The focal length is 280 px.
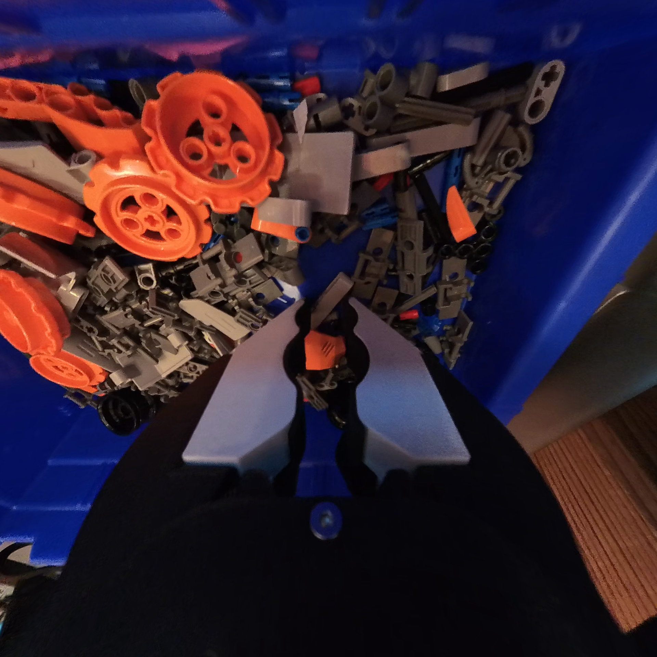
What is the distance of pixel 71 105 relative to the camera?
8.4cm

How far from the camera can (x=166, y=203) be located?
98 mm

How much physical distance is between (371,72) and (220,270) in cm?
8.9

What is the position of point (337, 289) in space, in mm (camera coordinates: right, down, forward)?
(4, -19, 136)

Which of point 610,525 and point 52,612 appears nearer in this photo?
point 52,612

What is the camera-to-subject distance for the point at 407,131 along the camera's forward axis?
0.096m

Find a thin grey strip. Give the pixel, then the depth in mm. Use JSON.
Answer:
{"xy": [330, 297], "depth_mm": 139}

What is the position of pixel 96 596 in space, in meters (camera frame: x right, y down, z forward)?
(-0.034, 0.040, 0.041)

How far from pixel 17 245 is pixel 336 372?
0.147 meters

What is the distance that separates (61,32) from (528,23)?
97mm

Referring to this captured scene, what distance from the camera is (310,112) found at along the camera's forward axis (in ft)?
0.299

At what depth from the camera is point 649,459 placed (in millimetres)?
279

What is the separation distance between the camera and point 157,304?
12.6 cm

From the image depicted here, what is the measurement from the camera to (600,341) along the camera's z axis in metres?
0.145

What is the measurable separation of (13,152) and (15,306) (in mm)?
61

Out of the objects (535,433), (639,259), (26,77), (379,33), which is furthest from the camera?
(535,433)

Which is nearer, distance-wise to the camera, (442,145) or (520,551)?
(520,551)

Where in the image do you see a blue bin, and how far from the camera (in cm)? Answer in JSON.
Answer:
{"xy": [568, 248], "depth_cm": 8.8}

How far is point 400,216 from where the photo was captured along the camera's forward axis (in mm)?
116
